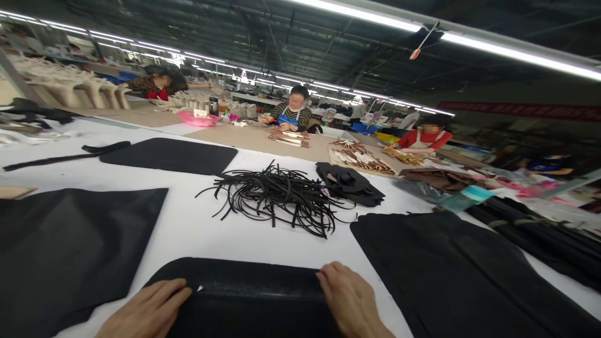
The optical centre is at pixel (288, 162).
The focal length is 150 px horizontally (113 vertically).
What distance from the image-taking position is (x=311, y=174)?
74.8 cm

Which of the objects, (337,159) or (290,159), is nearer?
(290,159)

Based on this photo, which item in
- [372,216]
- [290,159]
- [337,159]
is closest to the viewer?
[372,216]

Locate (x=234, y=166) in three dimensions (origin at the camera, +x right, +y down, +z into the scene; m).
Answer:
(-0.243, 0.021, 0.656)

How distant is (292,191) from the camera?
1.606 ft

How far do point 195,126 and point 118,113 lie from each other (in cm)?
54.2

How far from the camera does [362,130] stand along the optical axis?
496.7cm

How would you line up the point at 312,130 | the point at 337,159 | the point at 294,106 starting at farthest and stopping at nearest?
the point at 312,130 → the point at 294,106 → the point at 337,159

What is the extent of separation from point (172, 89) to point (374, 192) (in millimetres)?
2512

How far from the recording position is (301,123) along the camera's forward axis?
1514 millimetres

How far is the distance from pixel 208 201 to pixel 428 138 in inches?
89.71

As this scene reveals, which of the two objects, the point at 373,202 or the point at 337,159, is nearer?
the point at 373,202

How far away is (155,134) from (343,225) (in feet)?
3.566

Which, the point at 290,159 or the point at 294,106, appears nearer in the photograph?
the point at 290,159

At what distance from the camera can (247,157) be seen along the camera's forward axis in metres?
0.769

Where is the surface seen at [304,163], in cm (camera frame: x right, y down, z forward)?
(9.7, 0.1, 86.7)

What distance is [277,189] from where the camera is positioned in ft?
1.663

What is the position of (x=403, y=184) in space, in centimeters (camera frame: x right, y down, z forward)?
(64.5, 16.1, 81.4)

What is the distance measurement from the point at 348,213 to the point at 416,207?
423mm

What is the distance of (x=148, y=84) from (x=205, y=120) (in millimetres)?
1243

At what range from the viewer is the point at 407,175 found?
813 mm

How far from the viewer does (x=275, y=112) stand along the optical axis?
1552 mm

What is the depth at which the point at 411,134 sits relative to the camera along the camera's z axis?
73.89 inches
